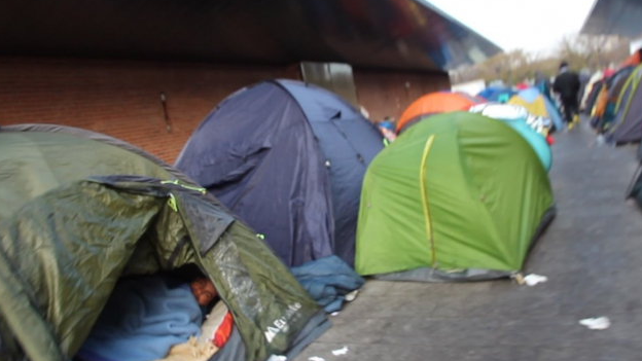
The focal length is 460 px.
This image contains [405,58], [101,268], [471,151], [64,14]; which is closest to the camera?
[101,268]

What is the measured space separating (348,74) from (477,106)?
9.09 m

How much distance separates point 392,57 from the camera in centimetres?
1934

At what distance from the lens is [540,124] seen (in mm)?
7531

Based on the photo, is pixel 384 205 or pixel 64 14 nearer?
pixel 384 205

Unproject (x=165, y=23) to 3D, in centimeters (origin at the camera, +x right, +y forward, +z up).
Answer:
(-282, 837, 285)

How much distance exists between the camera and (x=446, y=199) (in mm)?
4162

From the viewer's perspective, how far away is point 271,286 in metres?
3.47

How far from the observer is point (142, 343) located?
3145 mm

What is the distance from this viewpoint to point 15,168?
2.98m

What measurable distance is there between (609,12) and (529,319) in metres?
22.8

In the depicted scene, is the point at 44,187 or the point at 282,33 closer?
the point at 44,187

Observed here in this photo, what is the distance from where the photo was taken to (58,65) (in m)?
7.91

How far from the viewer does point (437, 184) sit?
4212mm

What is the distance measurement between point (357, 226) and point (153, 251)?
2.08 m

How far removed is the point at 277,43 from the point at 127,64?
405cm

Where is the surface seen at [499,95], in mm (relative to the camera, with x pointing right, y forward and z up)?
(6092, 15686, 2915)

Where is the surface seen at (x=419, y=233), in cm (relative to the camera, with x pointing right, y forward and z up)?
(90, 425, -49)

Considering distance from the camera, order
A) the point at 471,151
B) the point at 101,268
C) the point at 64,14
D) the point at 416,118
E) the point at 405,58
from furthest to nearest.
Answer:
the point at 405,58, the point at 416,118, the point at 64,14, the point at 471,151, the point at 101,268

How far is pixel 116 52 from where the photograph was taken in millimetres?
8640

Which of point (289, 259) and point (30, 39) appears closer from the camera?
point (289, 259)

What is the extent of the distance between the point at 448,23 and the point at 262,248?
15986mm

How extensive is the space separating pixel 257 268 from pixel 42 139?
6.07ft
